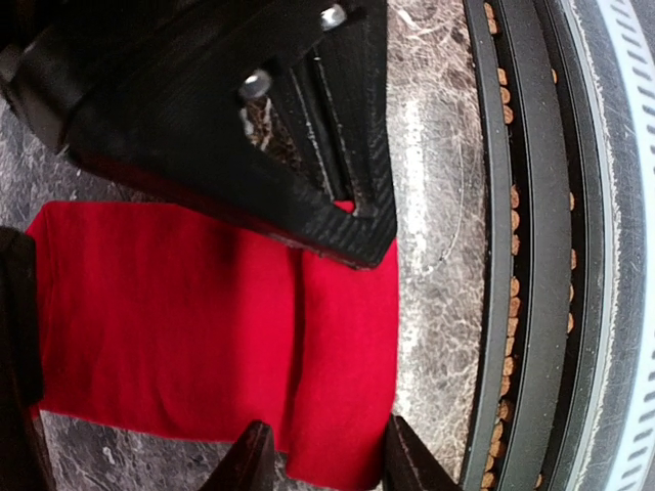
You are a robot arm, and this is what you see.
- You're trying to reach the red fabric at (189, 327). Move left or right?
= left
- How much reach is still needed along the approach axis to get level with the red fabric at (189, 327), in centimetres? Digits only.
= 2.1
